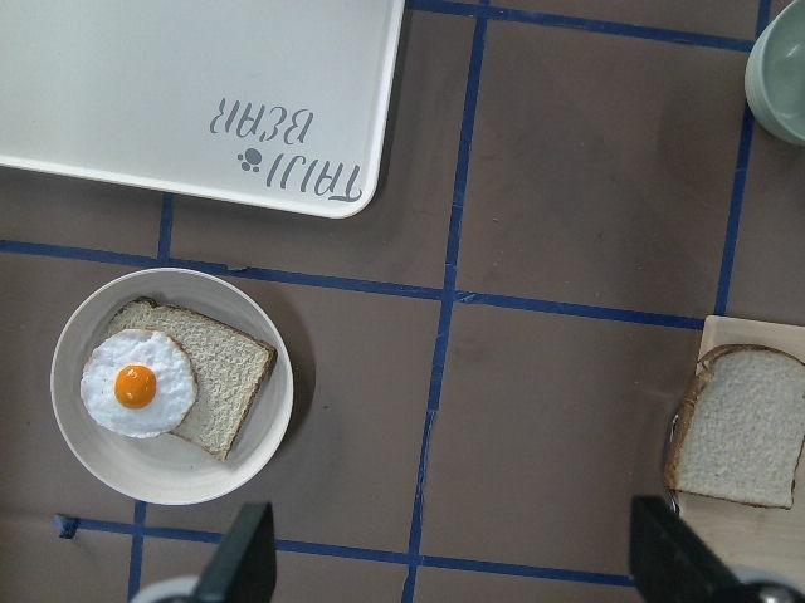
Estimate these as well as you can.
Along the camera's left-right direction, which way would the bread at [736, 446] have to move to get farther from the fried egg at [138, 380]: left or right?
right
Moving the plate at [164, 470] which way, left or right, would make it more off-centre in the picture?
left
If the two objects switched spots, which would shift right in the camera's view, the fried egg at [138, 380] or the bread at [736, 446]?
the fried egg
